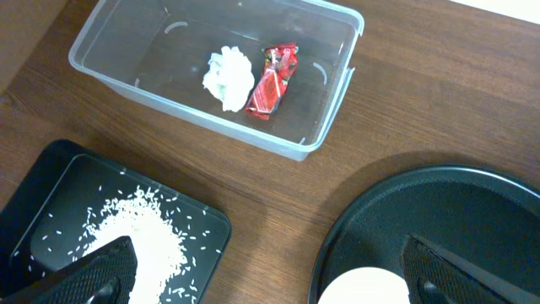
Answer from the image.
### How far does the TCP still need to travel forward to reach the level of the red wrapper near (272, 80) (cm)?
30.6

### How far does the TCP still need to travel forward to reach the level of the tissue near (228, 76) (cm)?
30.9

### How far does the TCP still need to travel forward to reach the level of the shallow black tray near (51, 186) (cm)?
24.2

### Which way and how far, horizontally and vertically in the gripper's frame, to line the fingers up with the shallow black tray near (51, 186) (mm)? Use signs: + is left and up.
[301, -133]

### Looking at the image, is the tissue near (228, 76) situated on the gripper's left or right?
left

